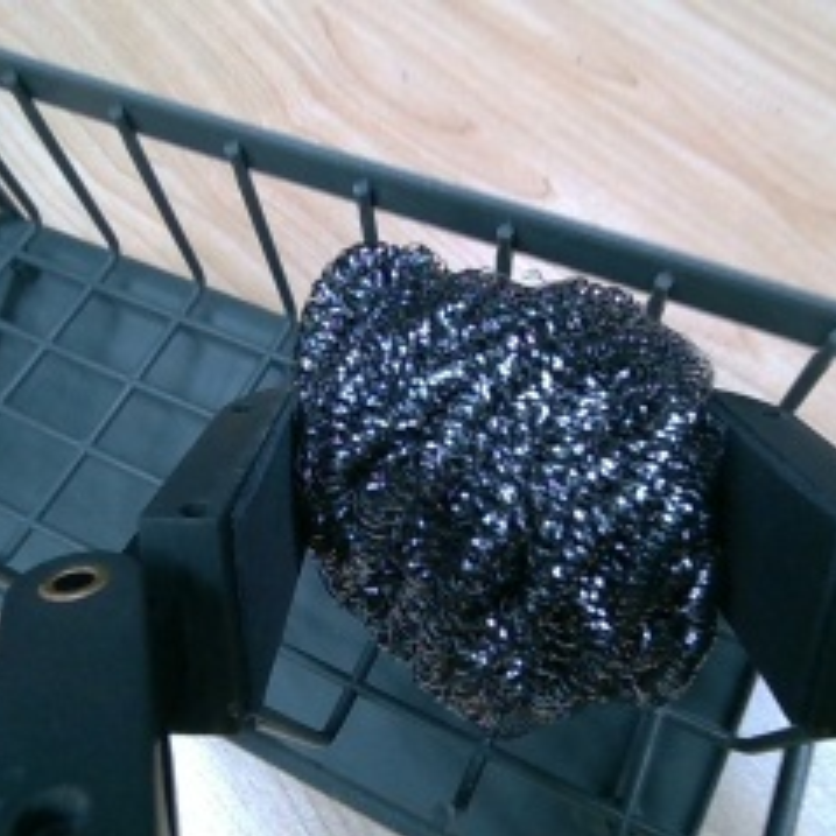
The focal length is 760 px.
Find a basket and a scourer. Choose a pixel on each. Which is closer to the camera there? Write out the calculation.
Basket: at (8, 306), depth ≈ 20.5 cm
Scourer: at (512, 442), depth ≈ 8.2 cm
Compare the depths: 8.2 < 20.5
Answer: scourer
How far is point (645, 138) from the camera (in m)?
0.27
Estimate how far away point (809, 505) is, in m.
0.07
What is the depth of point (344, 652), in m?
0.17
